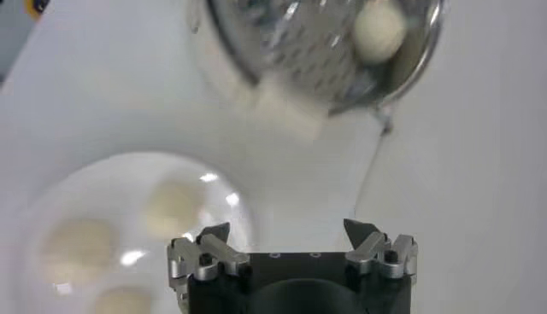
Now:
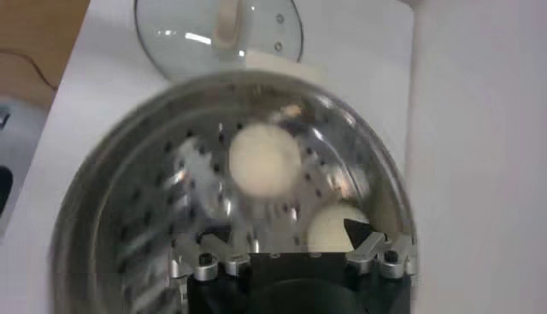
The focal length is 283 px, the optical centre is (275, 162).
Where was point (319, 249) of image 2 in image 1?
[369, 20]
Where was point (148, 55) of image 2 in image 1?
out of view
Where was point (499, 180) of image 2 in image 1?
[492, 50]
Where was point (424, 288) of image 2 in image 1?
[404, 137]
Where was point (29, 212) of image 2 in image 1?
out of view
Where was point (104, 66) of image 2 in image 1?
out of view
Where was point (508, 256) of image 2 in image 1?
[482, 101]
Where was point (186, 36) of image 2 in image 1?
out of view
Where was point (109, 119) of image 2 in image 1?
out of view
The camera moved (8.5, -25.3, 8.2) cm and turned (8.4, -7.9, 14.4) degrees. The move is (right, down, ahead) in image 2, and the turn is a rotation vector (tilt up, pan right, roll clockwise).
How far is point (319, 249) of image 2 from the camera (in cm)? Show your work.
Match in image 1: (369, 20)
Lens distortion: small
With the camera's turn undone = (369, 20) rotated by (-8.4, 7.9, -14.4) degrees = (373, 40)
Disparity in y = 40 - 249 = -209 px
Pixels from centre = 40 - 162 = -122 px
Depth = (focal length * move down - pixels from centre * move ahead) / disparity = (283 * (-25.3) - (-122) * 8.2) / (-209) = (-7159.9 - (-1000.4)) / (-209) = -6159.5 / (-209) = 29.5 cm
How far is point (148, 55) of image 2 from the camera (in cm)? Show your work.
Match in image 1: out of view, so can't triangulate
Estimated depth: about 44.3 cm
